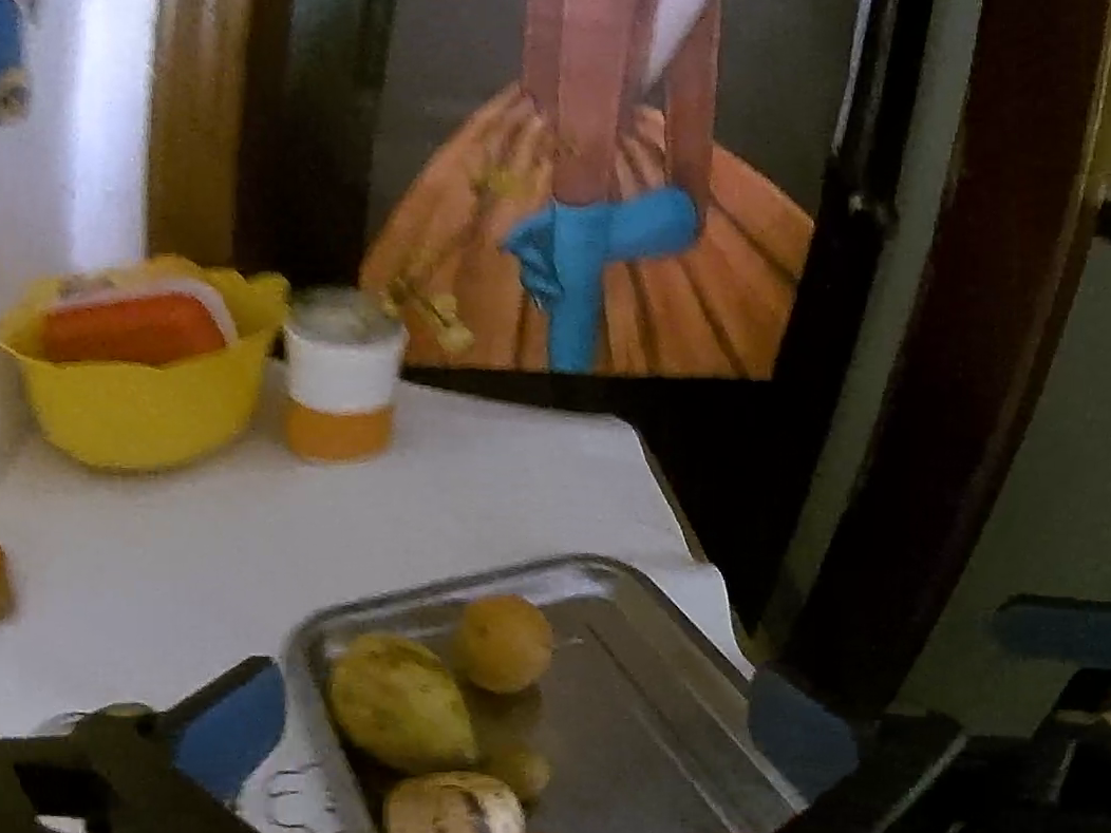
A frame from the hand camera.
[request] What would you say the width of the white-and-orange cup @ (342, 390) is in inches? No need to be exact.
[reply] 3 inches
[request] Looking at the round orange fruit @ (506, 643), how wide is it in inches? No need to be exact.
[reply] 2 inches
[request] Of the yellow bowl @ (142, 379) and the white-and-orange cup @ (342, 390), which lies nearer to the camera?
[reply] the yellow bowl
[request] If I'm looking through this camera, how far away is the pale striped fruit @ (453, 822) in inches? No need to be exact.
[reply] 10 inches
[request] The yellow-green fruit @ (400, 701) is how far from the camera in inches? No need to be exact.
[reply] 12 inches
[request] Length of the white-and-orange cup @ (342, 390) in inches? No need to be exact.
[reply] 5 inches
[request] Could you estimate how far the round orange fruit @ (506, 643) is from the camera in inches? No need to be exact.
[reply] 14 inches
